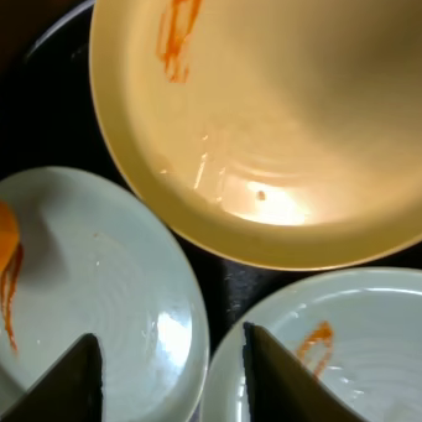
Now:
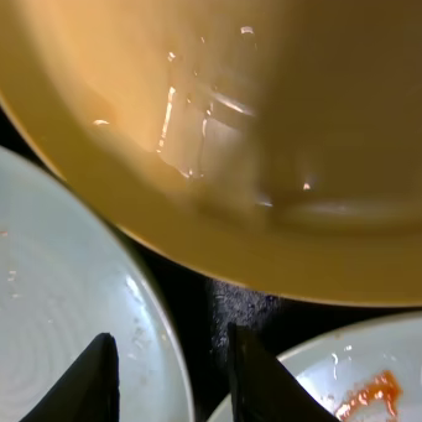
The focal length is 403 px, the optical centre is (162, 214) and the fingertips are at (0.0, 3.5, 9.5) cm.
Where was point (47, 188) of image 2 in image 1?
[130, 206]
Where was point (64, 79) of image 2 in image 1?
[146, 145]
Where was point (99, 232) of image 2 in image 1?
[162, 233]
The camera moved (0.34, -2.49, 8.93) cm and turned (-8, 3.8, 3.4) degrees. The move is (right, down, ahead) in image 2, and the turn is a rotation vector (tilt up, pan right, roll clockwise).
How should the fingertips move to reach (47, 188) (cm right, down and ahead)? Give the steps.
Match in image 1: (130, 206)
Lens distortion: small
With the camera's turn undone = (130, 206) rotated by (8, -3.8, -3.4) degrees = (100, 152)
Disparity in x = 100 - 47 = 53 px
Pixels from centre = 100 - 162 = -62 px
Depth = (focal length * move right - pixels from centre * move ahead) / disparity = (403 * 0.34 - (-62) * 8.93) / 53 = (137.02 - (-553.66)) / 53 = 690.68 / 53 = 13.0 cm
Right of the camera = (x - centre x) * depth / focal length = (47 - 162) * 13.0 / 403 = -3.7 cm
Down from the camera = (y - centre y) * depth / focal length = (188 - 214) * 13.0 / 403 = -0.8 cm
From the fingertips = (right, down, depth) - fingertips = (-3.7, -0.8, 13.0) - (0.0, 3.5, 9.5) = (-3.7, -4.3, 3.5) cm
Between the fingers? no
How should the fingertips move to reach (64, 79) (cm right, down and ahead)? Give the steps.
Match in image 1: (146, 145)
Lens distortion: small
With the camera's turn undone = (146, 145) rotated by (8, -3.8, -3.4) degrees = (112, 87)
Disparity in x = 112 - 64 = 48 px
Pixels from centre = 112 - 162 = -50 px
Depth = (focal length * move right - pixels from centre * move ahead) / disparity = (403 * 0.34 - (-50) * 8.93) / 48 = (137.02 - (-446.5)) / 48 = 583.52 / 48 = 12.2 cm
Right of the camera = (x - centre x) * depth / focal length = (64 - 162) * 12.2 / 403 = -3.0 cm
Down from the camera = (y - centre y) * depth / focal length = (79 - 214) * 12.2 / 403 = -4.1 cm
From the fingertips = (right, down, depth) - fingertips = (-3.0, -4.1, 12.2) - (0.0, 3.5, 9.5) = (-3.0, -7.6, 2.7) cm
Between the fingers? no
